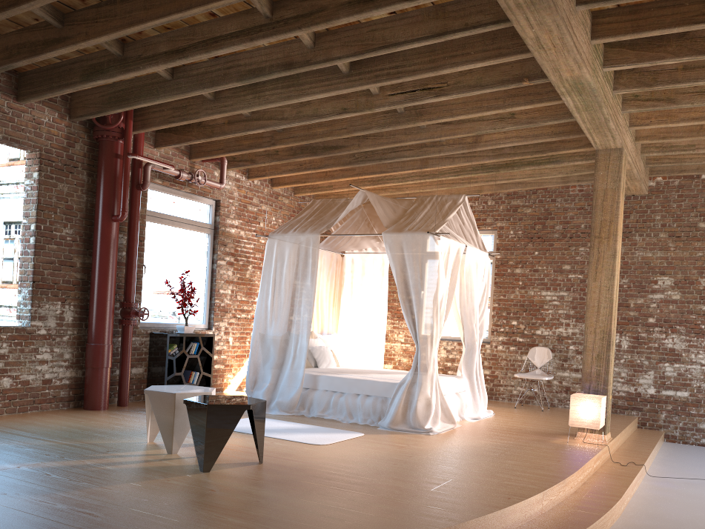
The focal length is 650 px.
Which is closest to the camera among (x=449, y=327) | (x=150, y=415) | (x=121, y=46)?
(x=150, y=415)

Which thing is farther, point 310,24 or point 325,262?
point 325,262

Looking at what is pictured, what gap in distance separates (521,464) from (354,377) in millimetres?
2503

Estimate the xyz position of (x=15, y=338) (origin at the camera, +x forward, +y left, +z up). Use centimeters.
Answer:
(664, 336, -75)

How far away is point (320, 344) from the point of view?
8.64 meters

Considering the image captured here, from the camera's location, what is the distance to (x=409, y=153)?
8463 mm

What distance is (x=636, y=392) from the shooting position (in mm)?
8962

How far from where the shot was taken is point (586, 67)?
5019 mm

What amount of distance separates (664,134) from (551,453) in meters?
4.00

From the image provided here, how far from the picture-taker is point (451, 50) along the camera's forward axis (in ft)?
18.7

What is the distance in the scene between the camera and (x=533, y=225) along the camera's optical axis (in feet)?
32.7

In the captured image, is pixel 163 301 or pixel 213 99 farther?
pixel 163 301

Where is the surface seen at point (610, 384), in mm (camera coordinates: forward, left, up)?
(6824, -2771, -1286)

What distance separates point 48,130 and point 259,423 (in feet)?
13.6

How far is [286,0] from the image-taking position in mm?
5149

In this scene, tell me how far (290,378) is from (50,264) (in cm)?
282

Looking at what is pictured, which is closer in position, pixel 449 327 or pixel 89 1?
pixel 89 1

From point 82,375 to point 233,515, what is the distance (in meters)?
4.34

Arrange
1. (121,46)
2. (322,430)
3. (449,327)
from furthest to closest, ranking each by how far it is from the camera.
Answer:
(449,327) → (322,430) → (121,46)

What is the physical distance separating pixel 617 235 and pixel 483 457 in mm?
2891

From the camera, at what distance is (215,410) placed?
463cm

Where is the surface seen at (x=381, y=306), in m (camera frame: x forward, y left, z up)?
(9.21, -0.41, -0.59)

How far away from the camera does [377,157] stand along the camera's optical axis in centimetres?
869
